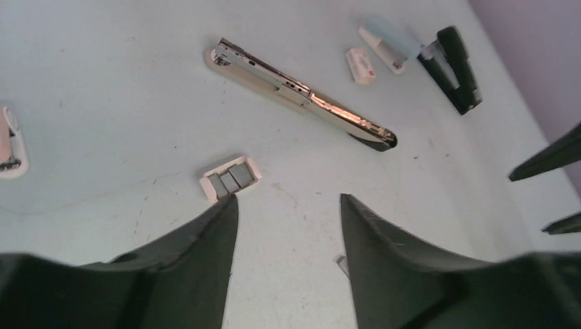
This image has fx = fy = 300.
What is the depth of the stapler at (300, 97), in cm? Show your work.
Physical size: about 28.4 cm
Edge pixels: (208, 49), (393, 147)
Size in pixels = sqrt((393 - 208)^2 + (147 - 49)^2) = 209 px
Distance = focal length * physical size / size in pixels = 300 * 28.4 / 209 = 40.8 cm
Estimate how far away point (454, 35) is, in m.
0.491
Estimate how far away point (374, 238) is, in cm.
8.9
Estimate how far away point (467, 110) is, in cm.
52.7
